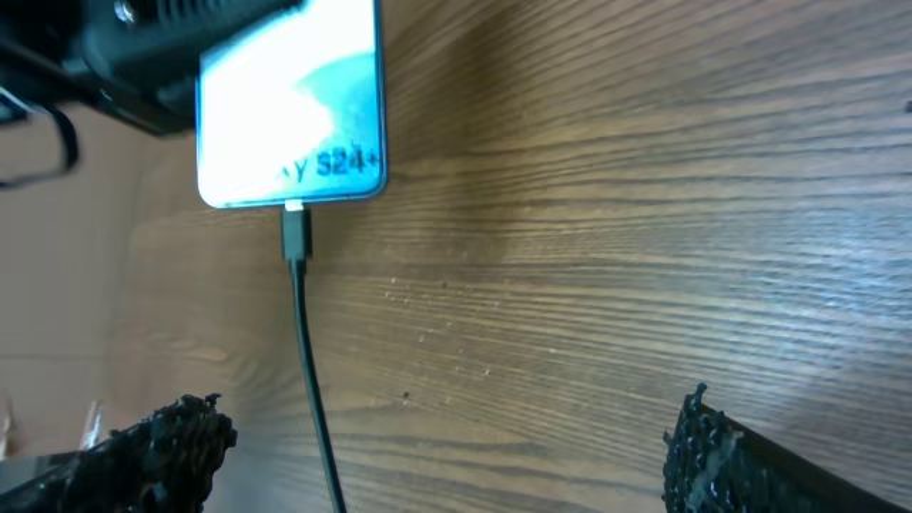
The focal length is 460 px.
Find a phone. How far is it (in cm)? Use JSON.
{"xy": [289, 86], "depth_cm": 17.7}
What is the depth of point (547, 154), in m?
0.249
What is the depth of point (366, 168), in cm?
17.4
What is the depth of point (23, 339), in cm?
71.0
